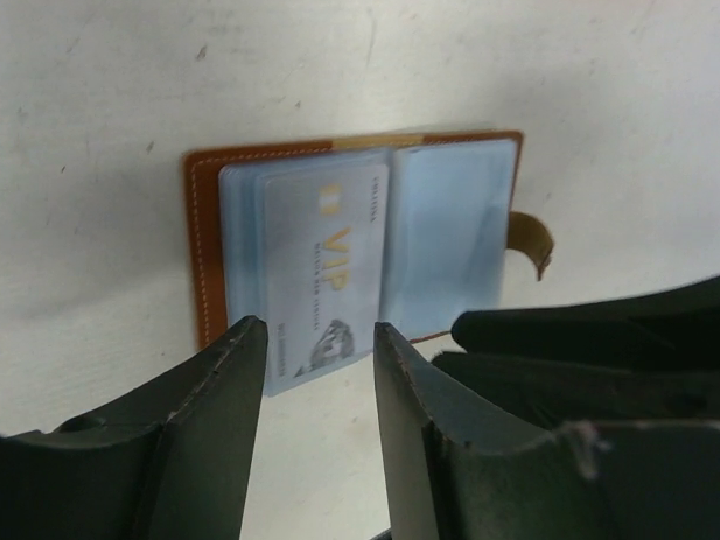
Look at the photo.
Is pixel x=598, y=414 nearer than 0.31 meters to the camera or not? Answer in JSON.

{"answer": true}

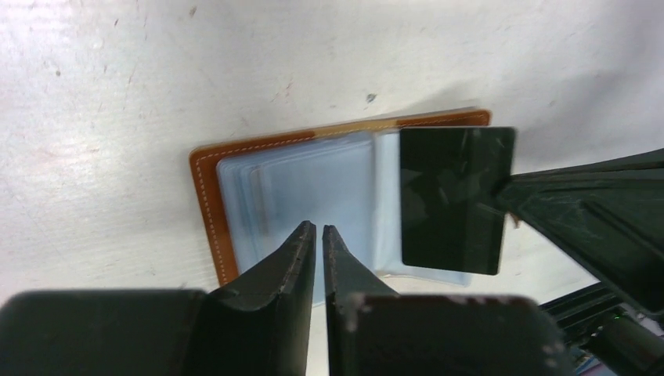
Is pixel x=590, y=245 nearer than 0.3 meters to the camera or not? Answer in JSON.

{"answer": true}

